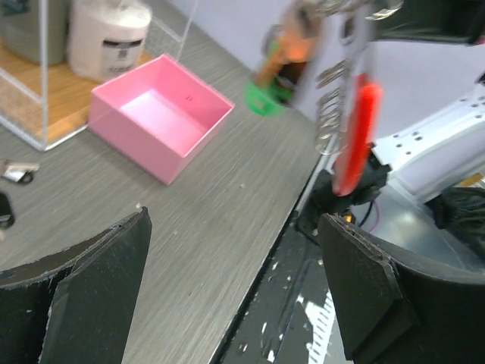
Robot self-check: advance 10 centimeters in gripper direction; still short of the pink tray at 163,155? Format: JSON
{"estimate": true}
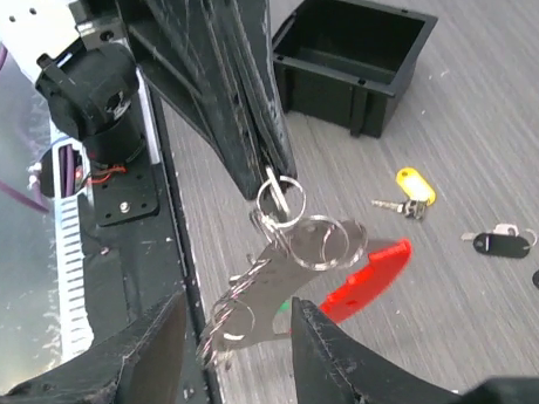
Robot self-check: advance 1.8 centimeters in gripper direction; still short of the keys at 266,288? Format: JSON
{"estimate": true}
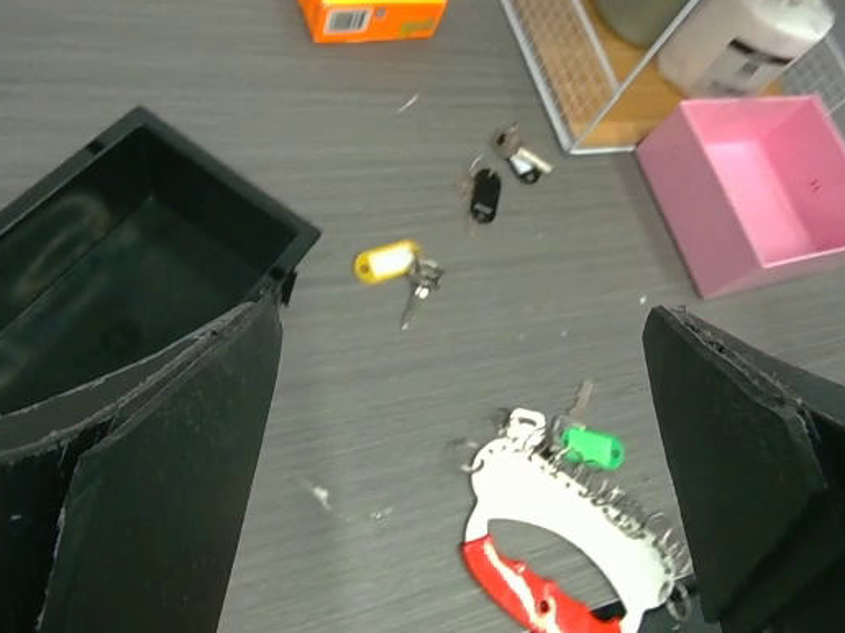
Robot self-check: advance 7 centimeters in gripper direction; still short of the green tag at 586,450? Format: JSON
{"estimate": true}
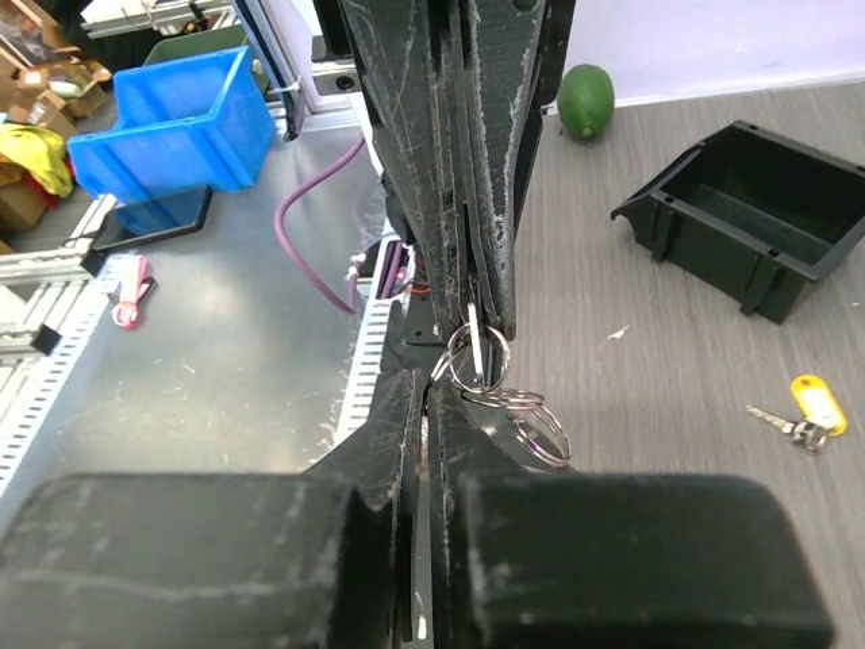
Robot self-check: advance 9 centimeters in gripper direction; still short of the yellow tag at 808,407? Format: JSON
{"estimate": true}
